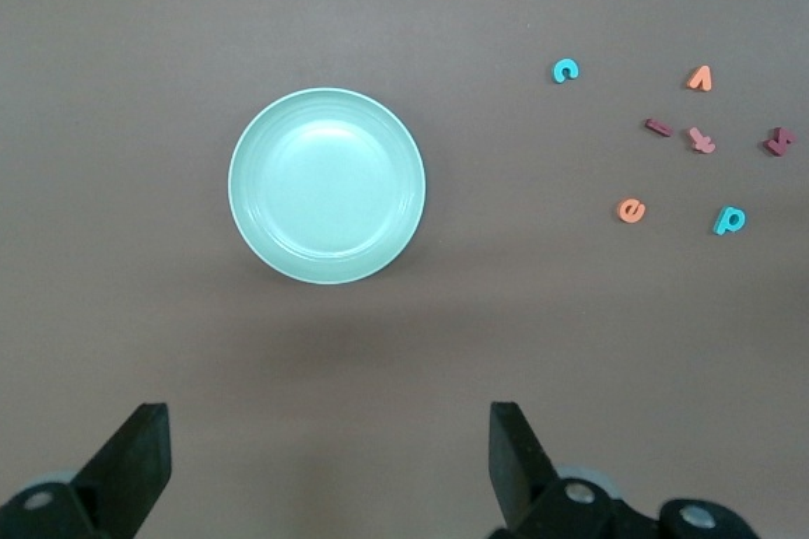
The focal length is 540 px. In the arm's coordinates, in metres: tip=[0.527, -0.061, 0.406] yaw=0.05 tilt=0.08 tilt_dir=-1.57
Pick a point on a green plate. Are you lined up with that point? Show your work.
Green plate: at (325, 181)
Where the gripper would land: (357, 203)
Error right in the picture ≈ -0.032 m
Error up in the picture ≈ 0.024 m
Picture right, in the arm's axes = (cos(yaw), sin(yaw)) = (cos(0.05), sin(0.05)) = (0.999, 0.050)
Picture up, in the arm's axes = (-sin(yaw), cos(yaw)) = (-0.050, 0.999)
Move = error right × picture right + error up × picture up = -0.032 × (0.999, 0.050) + 0.024 × (-0.050, 0.999) = (-0.033, 0.022) m
Target = tip + move = (0.527, -0.061) + (-0.033, 0.022) = (0.494, -0.039) m
Length of the move = √((-0.033)² + 0.022²) = 0.040 m
Lined up (within 0.02 m)? 0.040 ≥ 0.02, so no
